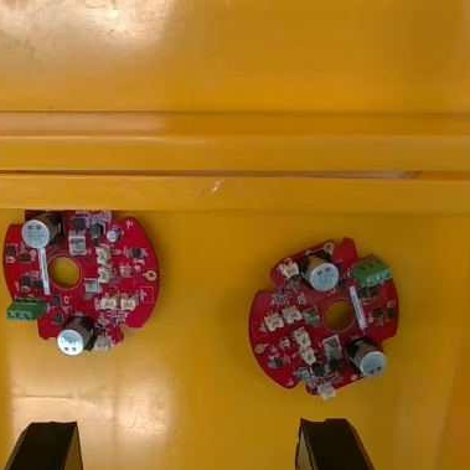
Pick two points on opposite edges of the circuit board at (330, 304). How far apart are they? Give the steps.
Real span ≈ 8.9 cm
Opposite edges: (273, 380), (367, 257)
Span in pixels = sqrt((367 - 273)^2 + (380 - 257)^2) = 155 px
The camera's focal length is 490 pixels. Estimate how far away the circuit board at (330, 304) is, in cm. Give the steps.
Depth = focal length * real span / span in pixels = 490 * 8.9 / 155 = 28.1 cm
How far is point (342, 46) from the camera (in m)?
0.251
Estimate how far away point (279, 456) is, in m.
0.314
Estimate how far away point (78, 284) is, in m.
0.273
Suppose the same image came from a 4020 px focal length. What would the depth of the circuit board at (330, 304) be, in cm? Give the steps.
Depth = focal length * real span / span in pixels = 4020 * 8.9 / 155 = 230.8 cm
